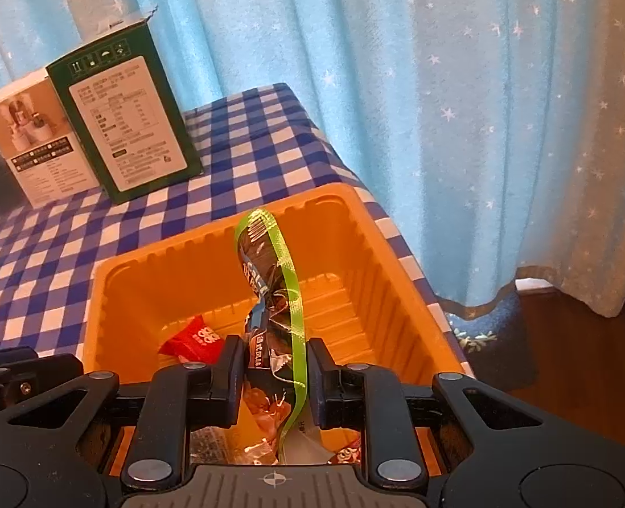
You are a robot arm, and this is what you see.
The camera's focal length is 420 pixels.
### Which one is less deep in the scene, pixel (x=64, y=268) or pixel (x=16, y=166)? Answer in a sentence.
Pixel (x=64, y=268) is closer.

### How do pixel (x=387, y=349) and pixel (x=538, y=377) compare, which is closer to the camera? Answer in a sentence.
Pixel (x=387, y=349) is in front.

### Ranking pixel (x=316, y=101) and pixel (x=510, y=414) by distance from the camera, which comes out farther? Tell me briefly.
Farther: pixel (x=316, y=101)

